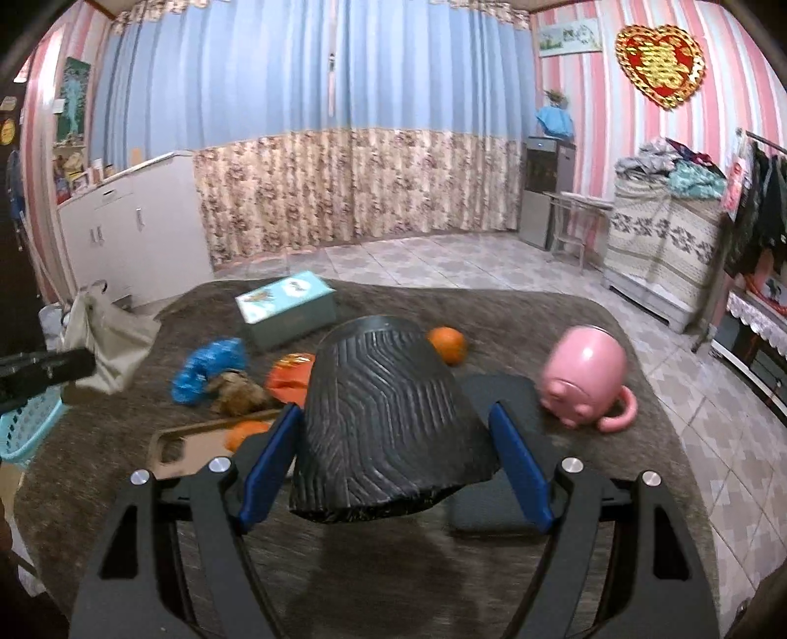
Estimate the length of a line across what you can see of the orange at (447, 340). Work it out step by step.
Physical size: about 4.3 cm
Endpoints: (438, 327), (462, 361)
Size in pixels = sqrt((462 - 438)^2 + (361 - 327)^2) = 42 px
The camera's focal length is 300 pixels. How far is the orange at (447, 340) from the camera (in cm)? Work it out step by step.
Distance = focal length * physical size / size in pixels = 300 * 4.3 / 42 = 30.7 cm
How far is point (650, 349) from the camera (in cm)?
112.9
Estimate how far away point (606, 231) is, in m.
1.83
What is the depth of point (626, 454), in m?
0.18
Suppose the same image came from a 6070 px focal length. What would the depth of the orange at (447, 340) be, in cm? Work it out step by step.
Distance = focal length * physical size / size in pixels = 6070 * 4.3 / 42 = 621.5 cm
